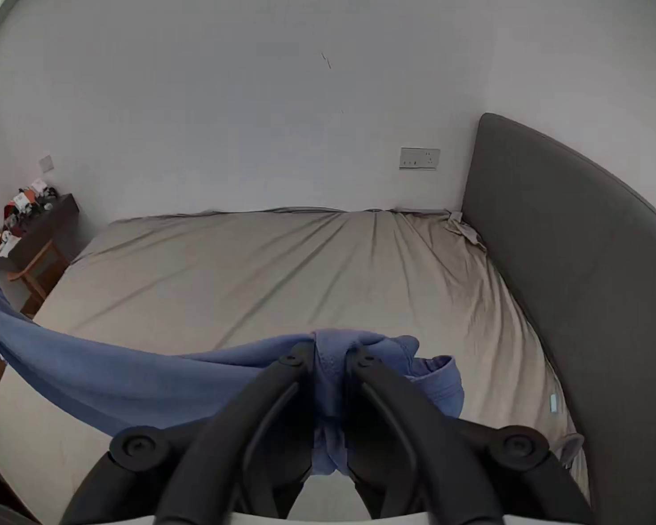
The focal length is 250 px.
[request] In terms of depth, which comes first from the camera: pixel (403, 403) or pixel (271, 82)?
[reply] I'd say pixel (403, 403).
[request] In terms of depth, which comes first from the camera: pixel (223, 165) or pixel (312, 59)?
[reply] I'd say pixel (312, 59).
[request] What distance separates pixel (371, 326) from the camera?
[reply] Maybe 67.8 cm.
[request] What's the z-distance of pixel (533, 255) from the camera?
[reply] The depth is 61.7 cm.
